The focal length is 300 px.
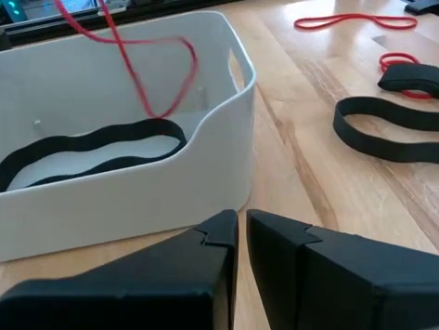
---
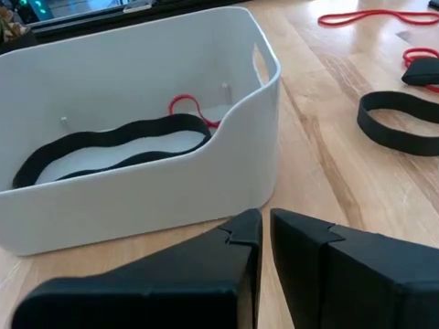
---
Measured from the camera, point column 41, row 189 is 140 millimetres away.
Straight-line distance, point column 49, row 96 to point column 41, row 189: 139 millimetres.
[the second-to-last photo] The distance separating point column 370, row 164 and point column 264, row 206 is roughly 76 millimetres.
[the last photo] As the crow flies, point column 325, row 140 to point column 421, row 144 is 61 millimetres.
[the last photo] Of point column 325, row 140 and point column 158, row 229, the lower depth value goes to point column 158, row 229.
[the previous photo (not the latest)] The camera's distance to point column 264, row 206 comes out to 182 millimetres.
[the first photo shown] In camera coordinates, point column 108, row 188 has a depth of 141 millimetres.
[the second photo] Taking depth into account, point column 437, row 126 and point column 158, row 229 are 202 millimetres apart.
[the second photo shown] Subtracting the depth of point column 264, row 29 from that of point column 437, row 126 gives -201 millimetres.
